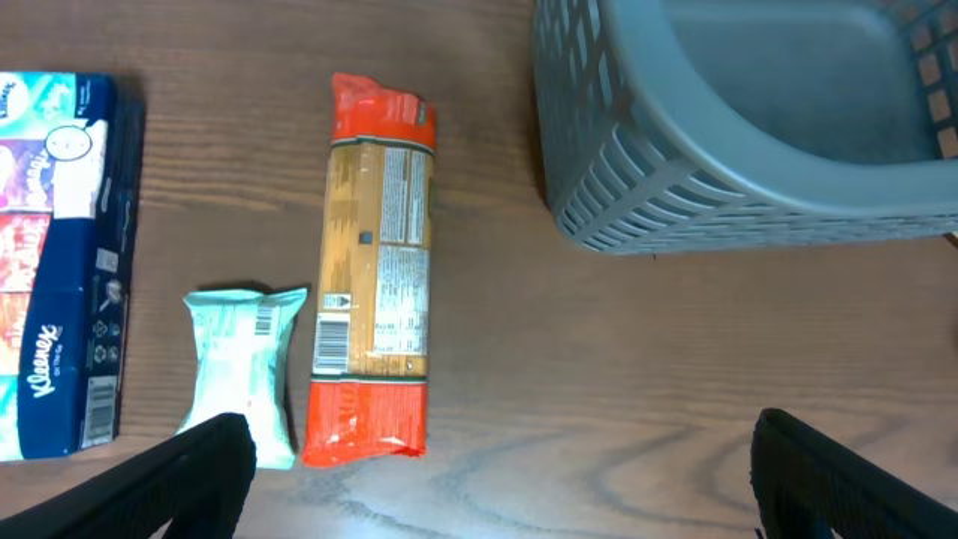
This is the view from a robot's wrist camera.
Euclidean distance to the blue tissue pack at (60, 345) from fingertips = 0.34 m
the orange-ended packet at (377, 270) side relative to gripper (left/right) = left
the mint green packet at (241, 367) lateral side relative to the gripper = left
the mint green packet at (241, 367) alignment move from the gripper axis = left: 0.17 m / down: 0.14 m
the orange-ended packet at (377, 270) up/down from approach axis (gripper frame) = down: 0.09 m
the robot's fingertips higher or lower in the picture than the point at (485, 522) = higher
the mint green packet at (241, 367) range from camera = 0.34 m
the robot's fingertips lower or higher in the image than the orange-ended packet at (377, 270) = lower
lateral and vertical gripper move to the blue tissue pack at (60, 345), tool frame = left: 0.27 m / down: 0.11 m
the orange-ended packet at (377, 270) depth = 0.36 m
